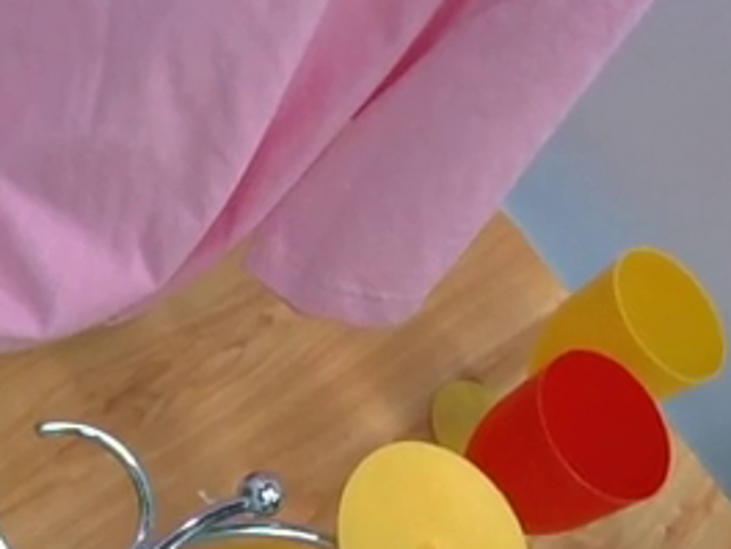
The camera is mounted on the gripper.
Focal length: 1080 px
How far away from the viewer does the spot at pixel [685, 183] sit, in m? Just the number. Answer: 0.840
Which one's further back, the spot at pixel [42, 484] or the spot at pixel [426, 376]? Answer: spot at pixel [426, 376]
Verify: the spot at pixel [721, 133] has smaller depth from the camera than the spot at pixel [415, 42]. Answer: No.
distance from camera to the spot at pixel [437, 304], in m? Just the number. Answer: 0.767
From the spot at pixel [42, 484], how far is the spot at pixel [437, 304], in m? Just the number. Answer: 0.329
